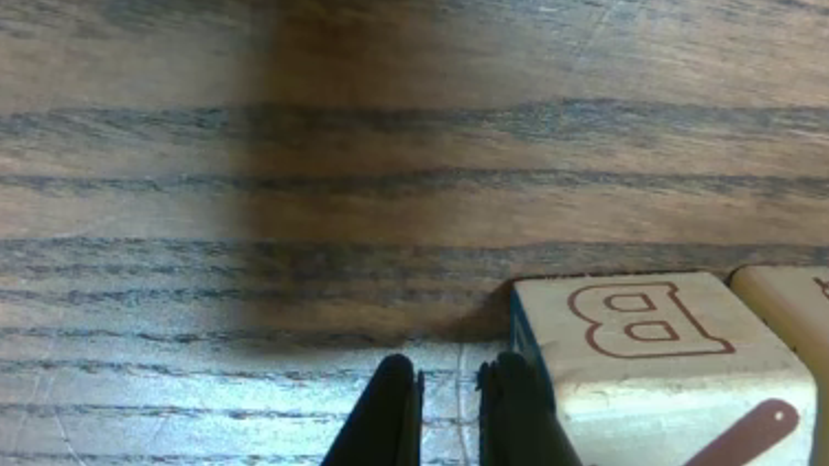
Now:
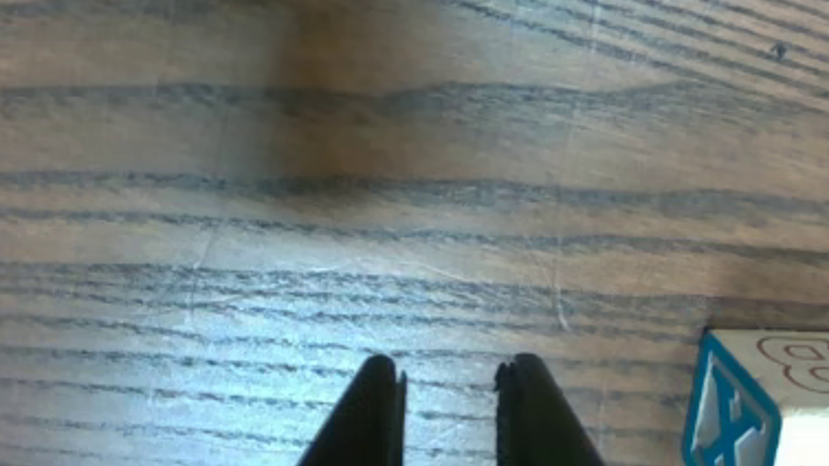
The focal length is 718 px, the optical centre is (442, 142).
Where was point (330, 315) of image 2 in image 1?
[86, 295]
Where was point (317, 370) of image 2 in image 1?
[81, 366]
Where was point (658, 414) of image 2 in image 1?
hidden
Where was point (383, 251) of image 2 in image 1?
[143, 208]
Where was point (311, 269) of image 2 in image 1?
[50, 236]
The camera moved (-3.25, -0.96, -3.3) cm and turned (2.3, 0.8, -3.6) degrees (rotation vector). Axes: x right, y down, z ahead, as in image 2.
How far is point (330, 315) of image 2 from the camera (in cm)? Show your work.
Same point in image 1: (86, 295)
Lens distortion: small
With the camera's turn undone = (86, 295) rotated by (-2.3, -0.8, 3.6) degrees = (60, 303)
Parallax in x = 60 - 330 = -270 px
Pixels from centre = 60 - 442 = -382 px
Depth = (focal length · move right - pixels from centre · move ahead) / parallax = (718 · (-3.25) - (-382) · (-3.3)) / (-270) = (-2333.5 - 1260.6) / (-270) = -3594.1 / (-270) = 13.3 cm
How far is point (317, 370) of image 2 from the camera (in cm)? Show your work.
Same point in image 1: (81, 366)
Lens distortion: small
With the camera's turn undone = (81, 366) rotated by (-2.3, -0.8, 3.6) degrees = (49, 376)
Parallax in x = 49 - 317 = -268 px
Pixels from centre = 49 - 442 = -393 px
Depth = (focal length · move right - pixels from centre · move ahead) / parallax = (718 · (-3.25) - (-393) · (-3.3)) / (-268) = (-2333.5 - 1296.9) / (-268) = -3630.4 / (-268) = 13.5 cm
